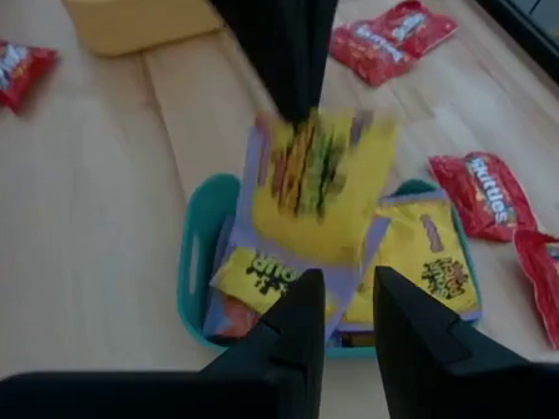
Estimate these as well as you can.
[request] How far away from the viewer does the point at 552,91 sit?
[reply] 39.3 cm
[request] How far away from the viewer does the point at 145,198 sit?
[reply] 29.3 cm
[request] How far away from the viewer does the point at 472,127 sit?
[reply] 35.6 cm
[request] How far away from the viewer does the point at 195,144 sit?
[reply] 32.3 cm
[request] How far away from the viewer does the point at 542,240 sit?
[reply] 27.4 cm
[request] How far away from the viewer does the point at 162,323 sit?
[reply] 24.7 cm
